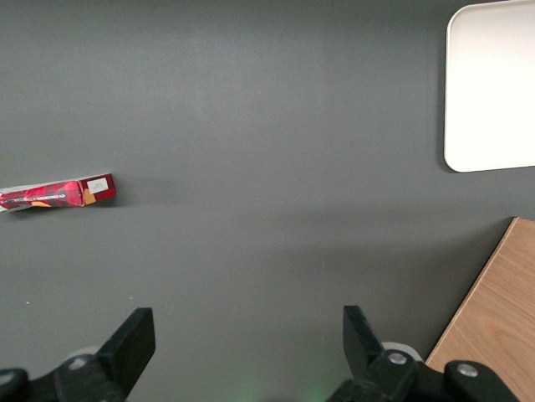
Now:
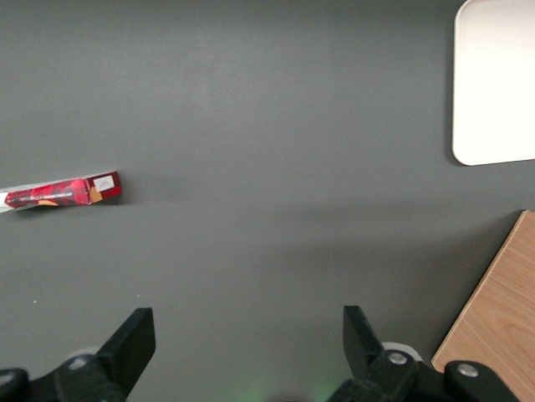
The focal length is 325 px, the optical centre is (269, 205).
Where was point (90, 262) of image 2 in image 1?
[83, 264]
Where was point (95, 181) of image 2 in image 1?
[89, 183]
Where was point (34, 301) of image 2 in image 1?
[27, 303]
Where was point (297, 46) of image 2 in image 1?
[291, 52]
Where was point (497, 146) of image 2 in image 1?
[489, 154]
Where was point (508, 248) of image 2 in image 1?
[499, 254]
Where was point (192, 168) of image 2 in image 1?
[186, 172]
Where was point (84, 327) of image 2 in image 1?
[76, 329]
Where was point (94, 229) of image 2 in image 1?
[87, 230]
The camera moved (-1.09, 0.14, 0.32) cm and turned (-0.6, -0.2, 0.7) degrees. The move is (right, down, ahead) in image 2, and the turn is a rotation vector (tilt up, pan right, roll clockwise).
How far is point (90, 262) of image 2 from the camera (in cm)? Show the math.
Match in image 1: (83, 264)
Lens distortion: small
Corrected for the turn = (83, 264) rotated by (0.6, 0.2, -0.7) degrees = (86, 263)
Disparity in x = 86 − 90 = -4 px, too small to triangulate
Depth by eye ≈ 62.6 cm
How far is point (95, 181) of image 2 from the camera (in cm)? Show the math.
Match in image 1: (89, 183)
Lens distortion: small
Corrected for the turn = (89, 183) rotated by (0.6, 0.2, -0.7) degrees = (90, 182)
Disparity in x = 90 − 95 = -5 px, too small to triangulate
Depth by eye ≈ 51.4 cm
